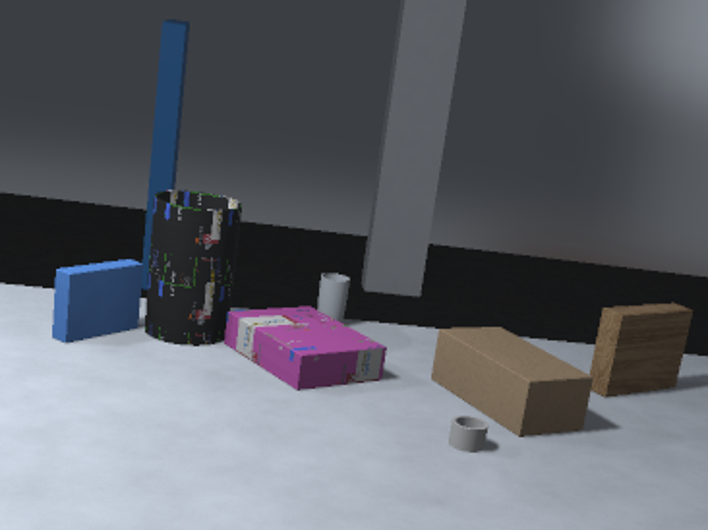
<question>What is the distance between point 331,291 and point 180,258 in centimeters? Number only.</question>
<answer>19.1</answer>
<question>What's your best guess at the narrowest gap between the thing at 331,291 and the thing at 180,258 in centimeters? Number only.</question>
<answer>11.2</answer>
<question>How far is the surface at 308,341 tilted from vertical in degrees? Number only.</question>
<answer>90</answer>
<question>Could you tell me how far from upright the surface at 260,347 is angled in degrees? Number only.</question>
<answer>0</answer>
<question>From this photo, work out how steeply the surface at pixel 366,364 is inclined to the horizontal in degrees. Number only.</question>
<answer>90</answer>
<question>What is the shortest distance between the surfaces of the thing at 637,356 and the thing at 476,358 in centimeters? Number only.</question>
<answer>8.3</answer>
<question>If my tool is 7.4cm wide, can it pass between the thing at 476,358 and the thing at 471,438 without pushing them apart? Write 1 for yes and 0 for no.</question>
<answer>0</answer>
